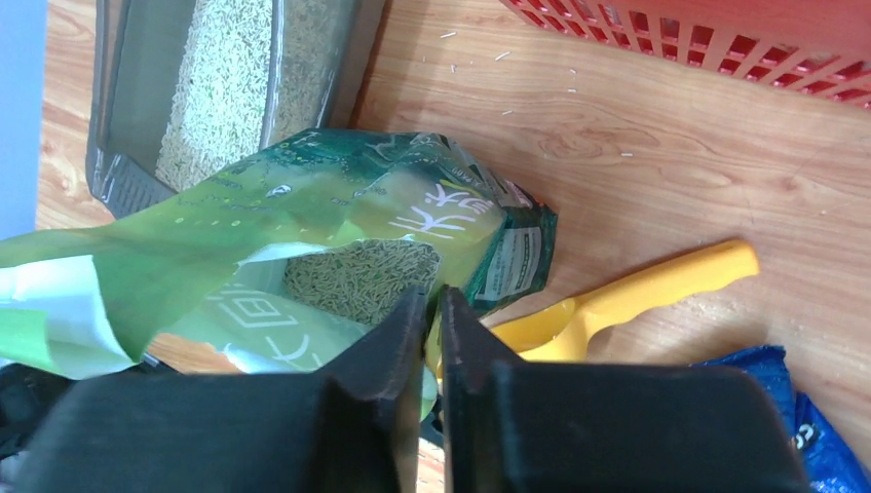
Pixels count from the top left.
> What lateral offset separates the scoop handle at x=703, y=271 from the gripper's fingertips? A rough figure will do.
18 centimetres to the right
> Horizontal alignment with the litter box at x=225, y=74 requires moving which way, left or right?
left
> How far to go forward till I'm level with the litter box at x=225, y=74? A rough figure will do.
33 centimetres
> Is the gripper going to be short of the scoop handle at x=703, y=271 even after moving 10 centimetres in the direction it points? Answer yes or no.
no
